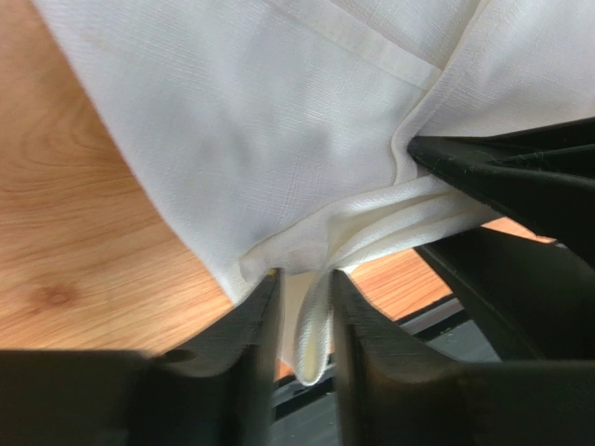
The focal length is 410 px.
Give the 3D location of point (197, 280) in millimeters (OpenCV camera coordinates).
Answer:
(-41, 24, 166)

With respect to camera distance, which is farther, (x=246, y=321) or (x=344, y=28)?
(x=344, y=28)

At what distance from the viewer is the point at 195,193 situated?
0.142 metres

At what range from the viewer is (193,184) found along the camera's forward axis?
0.459ft

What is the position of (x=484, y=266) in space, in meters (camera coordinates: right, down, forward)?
(0.067, 0.016, 0.142)

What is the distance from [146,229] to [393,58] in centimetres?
10.5

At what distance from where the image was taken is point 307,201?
15.9cm

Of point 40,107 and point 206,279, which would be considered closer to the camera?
point 40,107

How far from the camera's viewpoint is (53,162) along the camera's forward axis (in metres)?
0.120

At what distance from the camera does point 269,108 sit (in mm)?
135

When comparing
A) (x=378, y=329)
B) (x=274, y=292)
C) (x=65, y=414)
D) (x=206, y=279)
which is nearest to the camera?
(x=65, y=414)

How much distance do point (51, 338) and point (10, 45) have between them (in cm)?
10.4

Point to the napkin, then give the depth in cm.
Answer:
[279,120], 13.8 cm

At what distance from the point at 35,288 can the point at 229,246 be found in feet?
0.222

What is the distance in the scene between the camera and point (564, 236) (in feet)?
0.328

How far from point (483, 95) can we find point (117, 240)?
152mm

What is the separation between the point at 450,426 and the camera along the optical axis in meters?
0.051

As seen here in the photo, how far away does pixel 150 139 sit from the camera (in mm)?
126
